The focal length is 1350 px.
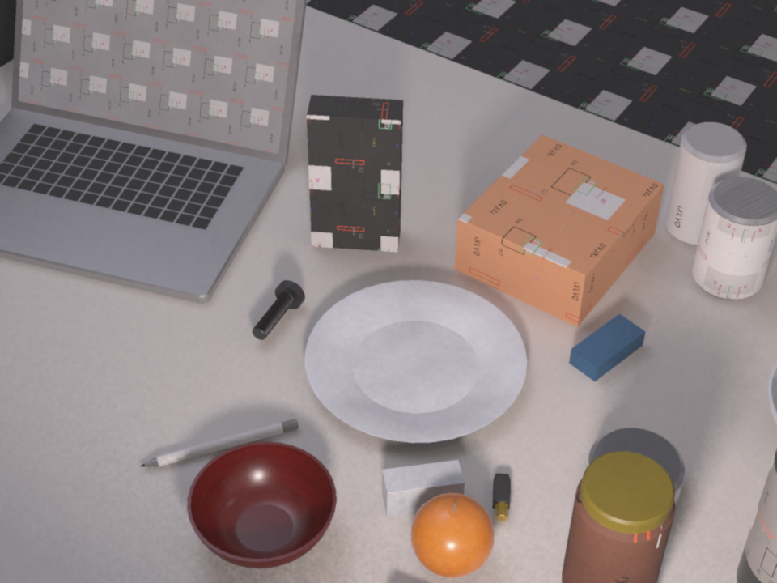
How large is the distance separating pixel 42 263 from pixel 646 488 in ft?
2.284

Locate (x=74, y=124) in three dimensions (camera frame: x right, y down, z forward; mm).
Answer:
(-368, -196, 1581)

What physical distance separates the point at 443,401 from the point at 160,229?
378 mm

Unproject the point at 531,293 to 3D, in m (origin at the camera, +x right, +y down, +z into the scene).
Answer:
(0.146, 0.002, 1.376)

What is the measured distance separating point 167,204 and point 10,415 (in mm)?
316

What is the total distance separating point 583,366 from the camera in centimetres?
131.4

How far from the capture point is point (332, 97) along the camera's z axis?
53.14 inches

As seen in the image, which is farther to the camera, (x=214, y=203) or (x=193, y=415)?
(x=214, y=203)

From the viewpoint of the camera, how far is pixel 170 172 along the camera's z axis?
1.519 metres

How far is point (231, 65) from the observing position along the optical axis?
4.972 ft

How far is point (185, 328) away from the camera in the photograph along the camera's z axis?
1.360 meters

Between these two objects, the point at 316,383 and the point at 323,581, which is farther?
the point at 316,383

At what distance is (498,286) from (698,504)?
1.048 feet

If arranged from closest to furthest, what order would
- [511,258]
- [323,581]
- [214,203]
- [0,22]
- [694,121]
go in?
1. [323,581]
2. [511,258]
3. [214,203]
4. [0,22]
5. [694,121]

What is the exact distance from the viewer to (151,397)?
129.3cm

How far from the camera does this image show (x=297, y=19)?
148.1 centimetres

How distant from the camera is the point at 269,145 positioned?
153.0cm

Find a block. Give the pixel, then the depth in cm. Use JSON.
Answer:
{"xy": [418, 485], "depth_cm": 117.5}
